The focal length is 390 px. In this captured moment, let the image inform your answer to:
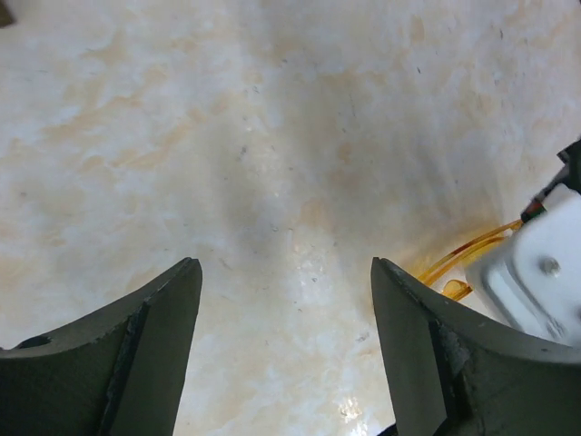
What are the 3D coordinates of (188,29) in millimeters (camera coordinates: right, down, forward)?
(-60, -111, 228)

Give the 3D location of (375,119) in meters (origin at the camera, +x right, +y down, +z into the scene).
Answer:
(0.061, -0.070, 0.281)

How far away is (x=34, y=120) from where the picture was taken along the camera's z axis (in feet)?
0.656

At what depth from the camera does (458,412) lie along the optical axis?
7.5 cm

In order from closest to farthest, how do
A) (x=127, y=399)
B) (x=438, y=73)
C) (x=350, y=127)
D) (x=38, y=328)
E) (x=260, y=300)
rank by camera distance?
(x=127, y=399)
(x=38, y=328)
(x=260, y=300)
(x=350, y=127)
(x=438, y=73)

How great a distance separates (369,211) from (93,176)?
17.9 centimetres

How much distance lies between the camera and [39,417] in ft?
0.182

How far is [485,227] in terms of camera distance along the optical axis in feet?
1.076

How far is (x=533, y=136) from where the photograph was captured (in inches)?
13.62

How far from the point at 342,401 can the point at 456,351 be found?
9.08 inches

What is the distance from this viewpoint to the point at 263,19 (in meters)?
0.245

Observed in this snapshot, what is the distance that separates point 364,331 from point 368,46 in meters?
0.204

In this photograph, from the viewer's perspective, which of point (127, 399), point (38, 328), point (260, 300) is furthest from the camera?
point (260, 300)

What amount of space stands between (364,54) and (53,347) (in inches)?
10.48

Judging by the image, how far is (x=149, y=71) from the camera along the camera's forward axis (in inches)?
8.70

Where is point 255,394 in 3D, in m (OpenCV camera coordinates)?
(-0.023, 0.115, 0.255)

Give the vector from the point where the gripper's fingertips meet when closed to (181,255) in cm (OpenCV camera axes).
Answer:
(-6.3, 0.3, 8.4)

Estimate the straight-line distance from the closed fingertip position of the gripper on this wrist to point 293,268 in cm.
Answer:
11.4

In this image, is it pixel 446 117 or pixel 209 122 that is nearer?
pixel 209 122

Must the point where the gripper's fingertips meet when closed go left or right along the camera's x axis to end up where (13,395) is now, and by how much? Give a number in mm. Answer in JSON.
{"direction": "left", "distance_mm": 34}

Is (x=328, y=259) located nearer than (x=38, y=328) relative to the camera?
No

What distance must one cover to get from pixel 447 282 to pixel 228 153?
7.90 inches

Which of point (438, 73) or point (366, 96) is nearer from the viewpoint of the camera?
point (366, 96)

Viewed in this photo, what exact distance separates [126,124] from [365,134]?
157mm

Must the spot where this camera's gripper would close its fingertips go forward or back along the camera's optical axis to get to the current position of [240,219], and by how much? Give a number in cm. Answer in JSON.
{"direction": "forward", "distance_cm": 9.7}

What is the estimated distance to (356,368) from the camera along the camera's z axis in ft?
0.934

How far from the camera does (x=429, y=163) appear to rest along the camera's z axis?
302mm
